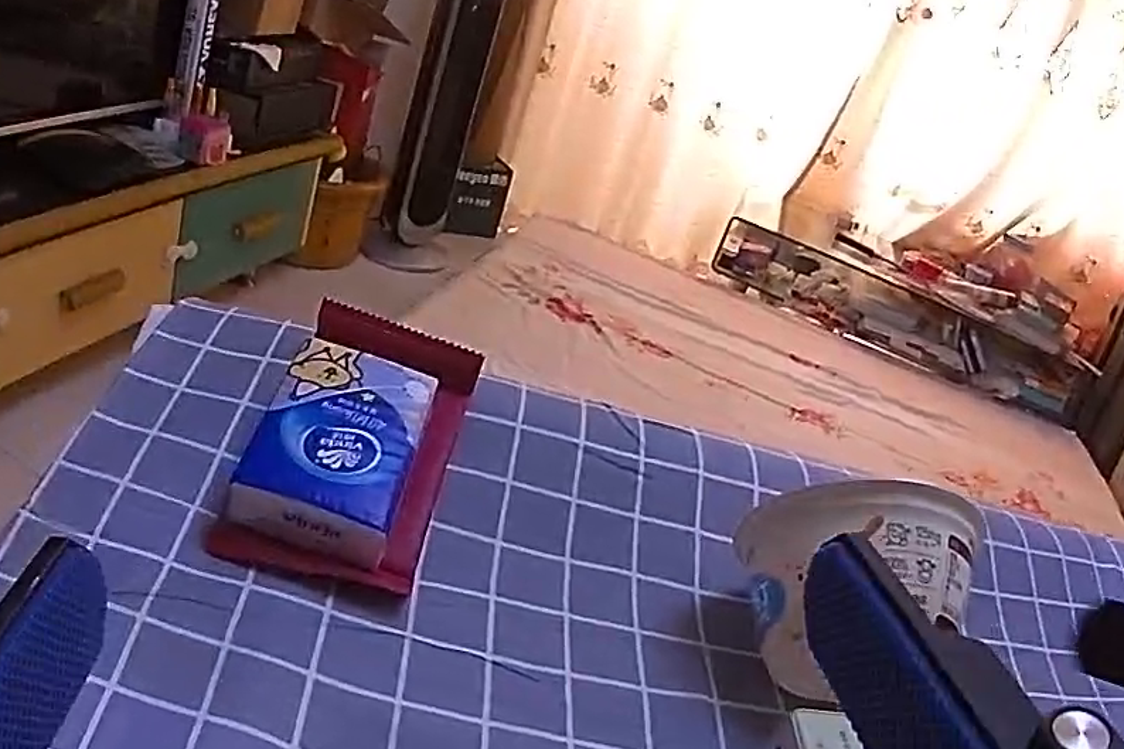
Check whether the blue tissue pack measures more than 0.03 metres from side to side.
yes
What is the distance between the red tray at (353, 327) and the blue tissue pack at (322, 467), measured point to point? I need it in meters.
0.086 metres
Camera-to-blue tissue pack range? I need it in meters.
0.277 metres
